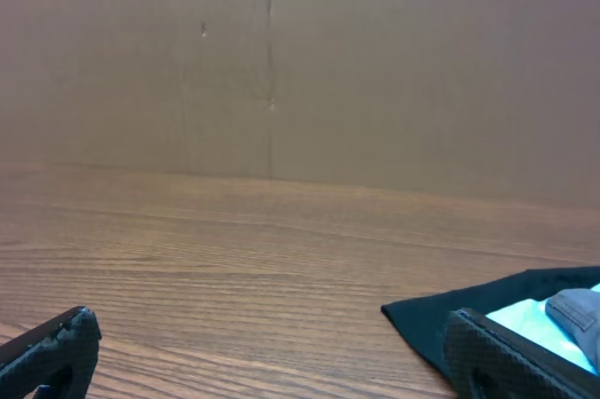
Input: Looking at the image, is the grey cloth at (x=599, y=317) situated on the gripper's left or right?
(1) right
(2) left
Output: 1
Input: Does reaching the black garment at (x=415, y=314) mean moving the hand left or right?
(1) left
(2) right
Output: 2
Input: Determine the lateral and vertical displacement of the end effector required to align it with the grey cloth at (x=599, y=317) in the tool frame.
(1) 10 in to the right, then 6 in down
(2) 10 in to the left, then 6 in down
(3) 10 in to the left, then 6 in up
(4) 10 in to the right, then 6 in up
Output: 1
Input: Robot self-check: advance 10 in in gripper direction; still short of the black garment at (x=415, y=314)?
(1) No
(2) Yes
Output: 1
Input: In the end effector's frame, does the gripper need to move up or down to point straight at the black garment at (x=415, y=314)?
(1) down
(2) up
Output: 1
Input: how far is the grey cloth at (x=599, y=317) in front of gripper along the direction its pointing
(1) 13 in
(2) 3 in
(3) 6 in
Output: 3
